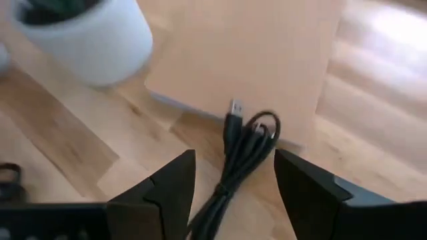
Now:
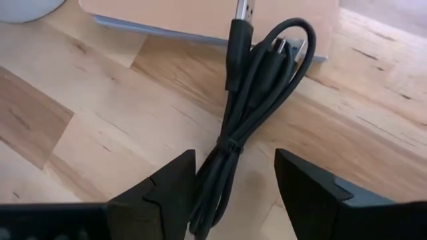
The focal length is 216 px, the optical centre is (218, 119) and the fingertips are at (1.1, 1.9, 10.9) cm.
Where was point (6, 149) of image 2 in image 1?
[60, 176]
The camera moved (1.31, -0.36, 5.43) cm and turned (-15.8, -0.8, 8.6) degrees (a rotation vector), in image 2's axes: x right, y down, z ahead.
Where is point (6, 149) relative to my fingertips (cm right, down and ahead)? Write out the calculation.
Same point in image 1: (60, 176)
Lens distortion: small
Without the rotation = (60, 176) rotated by (15.8, 0.8, -8.6) degrees = (77, 136)
Shift in x = 77 - 6 = 71 px
Pixels from centre = 77 - 218 = -141 px
Depth = (focal length * move right - pixels from centre * move ahead) / shift = (216 * 1.31 - (-141) * 5.43) / 71 = (282.96 - (-765.63)) / 71 = 1048.59 / 71 = 14.8 cm
Right of the camera: about -14.7 cm
Down from the camera: about 2.0 cm
From the fingertips = (right, down, depth) - fingertips = (-14.7, 2.0, 14.8) - (1.1, 1.9, 10.9) = (-15.8, 0.1, 3.9) cm
Between the fingers? no
